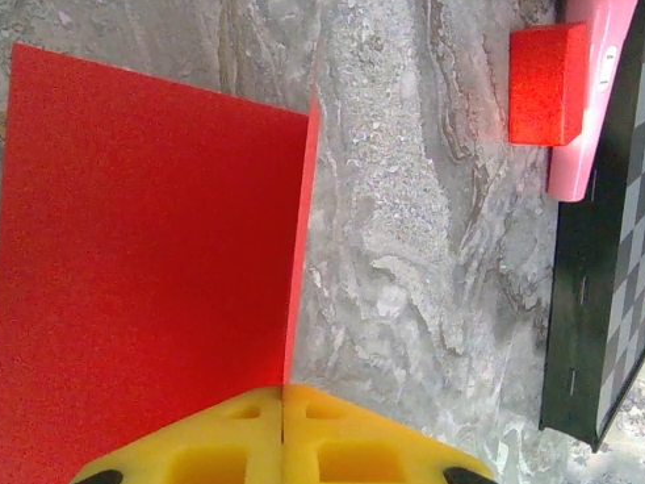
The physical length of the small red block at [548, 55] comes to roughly 6.1cm.
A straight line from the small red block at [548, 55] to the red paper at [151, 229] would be 24.3cm long.
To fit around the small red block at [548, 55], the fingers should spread 4.0cm.
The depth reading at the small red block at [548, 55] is 26.0cm.
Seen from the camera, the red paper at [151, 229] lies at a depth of 10.2cm.
